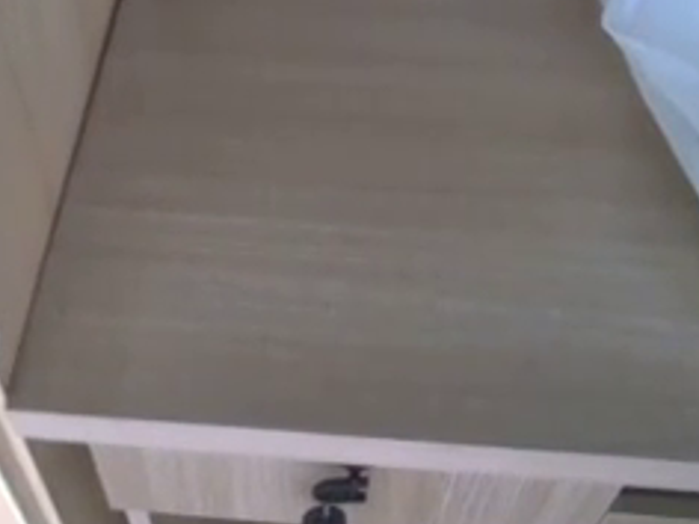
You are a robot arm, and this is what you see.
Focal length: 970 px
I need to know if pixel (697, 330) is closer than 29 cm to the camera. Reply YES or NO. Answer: NO
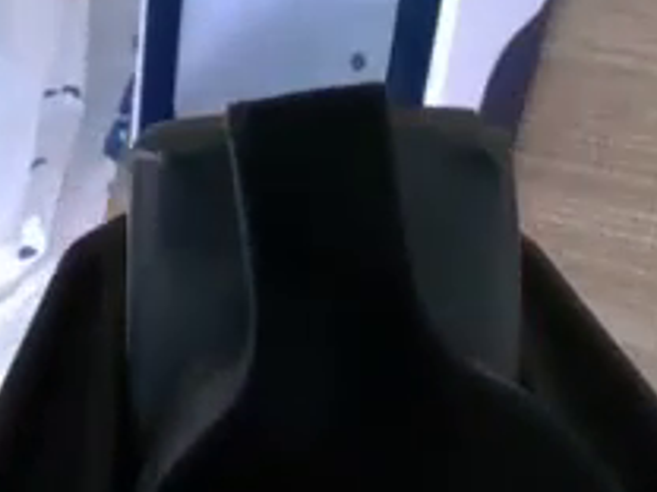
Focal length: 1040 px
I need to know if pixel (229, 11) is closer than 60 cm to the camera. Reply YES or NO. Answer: YES
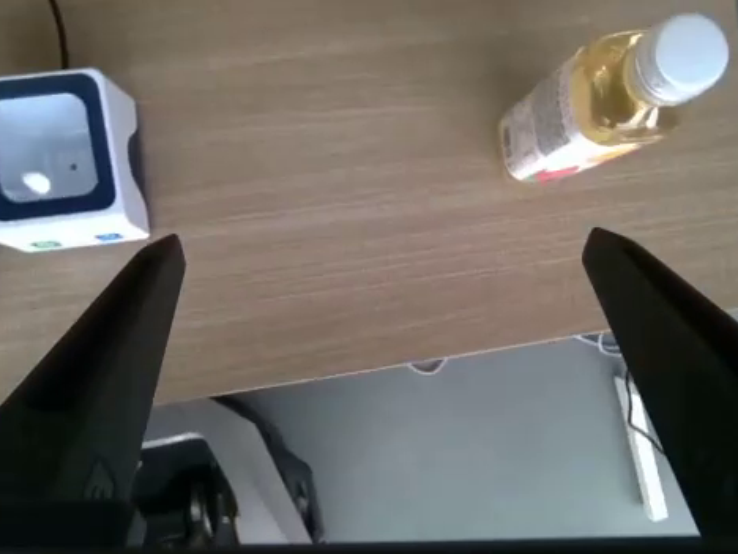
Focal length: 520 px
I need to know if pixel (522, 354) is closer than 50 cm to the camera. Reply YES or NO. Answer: NO
